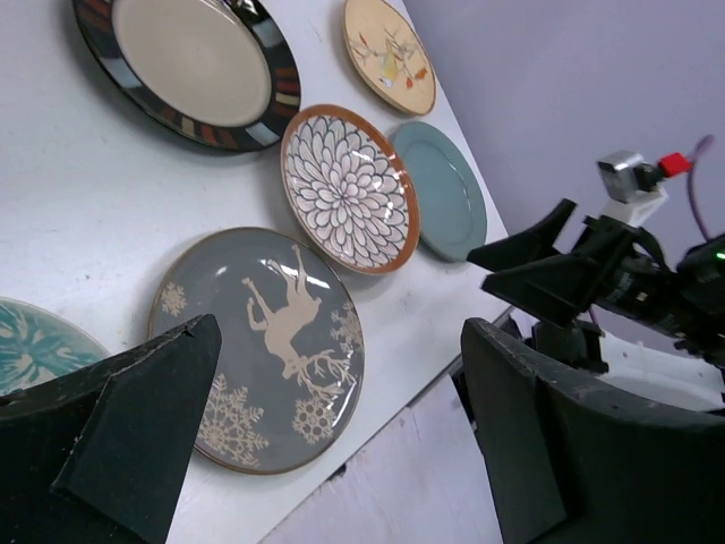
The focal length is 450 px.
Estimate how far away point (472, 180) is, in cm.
73.1
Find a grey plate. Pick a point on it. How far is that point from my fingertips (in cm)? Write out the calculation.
Where the fingertips would meet: at (337, 326), depth ≈ 14.9 cm
Grey plate: at (262, 341), depth ≈ 40.0 cm
Ahead = object depth - fingertip depth = 40.0 - 14.9 = 25.1 cm
Right of the fingertips ≈ -7.7 cm
Down from the fingertips ≈ 4.2 cm
Straight-line distance = sqrt(ahead^2 + right^2 + down^2) = sqrt(25.1^2 + (-7.7)^2 + 4.2^2) = 26.6 cm
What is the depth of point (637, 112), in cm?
67.6
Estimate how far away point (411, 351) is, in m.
0.541
